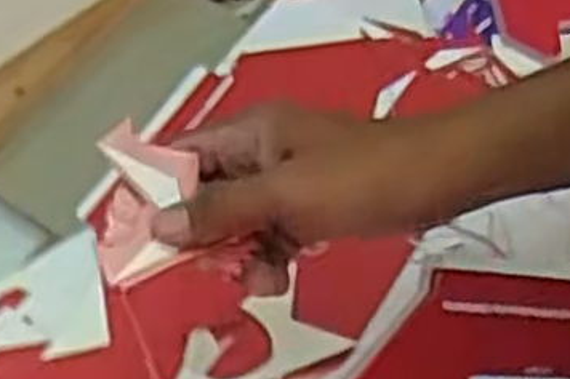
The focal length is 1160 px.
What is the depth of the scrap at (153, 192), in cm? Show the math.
Endpoints: (126, 120), (128, 286)
Real size: about 7.4 cm
Size in the image = sqrt((128 - 126)^2 + (286 - 120)^2) = 166 px
Distance = focal length * real size / size in the image = 1160 * 7.4 / 166 = 51.7 cm
